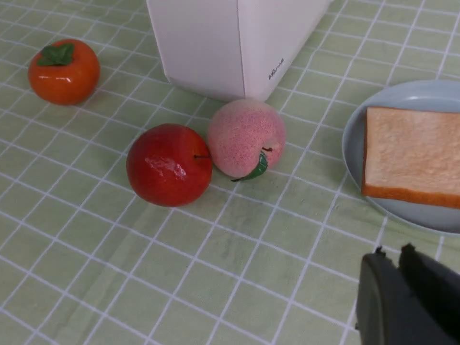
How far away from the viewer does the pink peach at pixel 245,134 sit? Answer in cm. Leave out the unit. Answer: 39.9
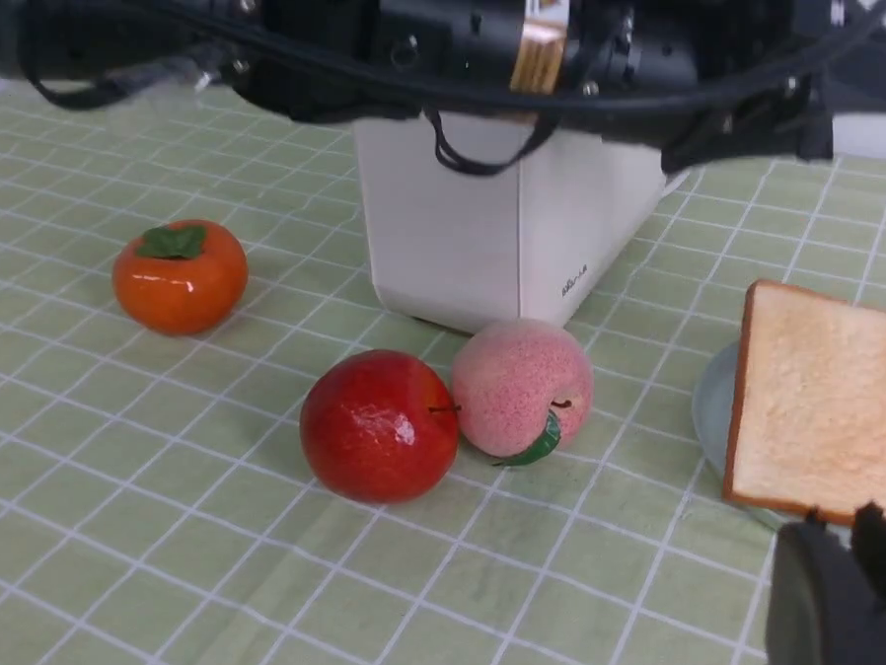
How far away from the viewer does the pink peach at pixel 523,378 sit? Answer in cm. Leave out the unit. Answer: 45.8
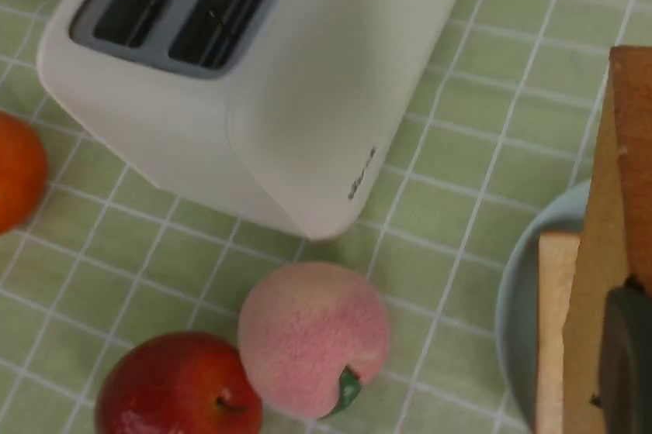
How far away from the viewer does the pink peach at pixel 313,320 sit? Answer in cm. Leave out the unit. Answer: 34.3
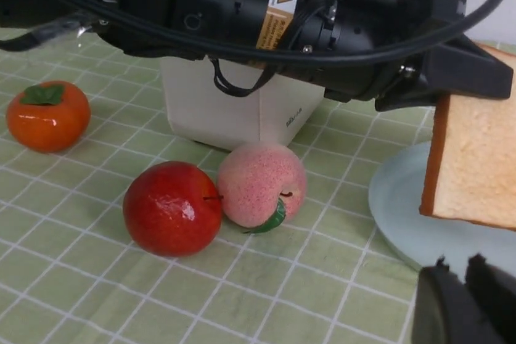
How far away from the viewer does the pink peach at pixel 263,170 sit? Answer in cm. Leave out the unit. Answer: 46.1
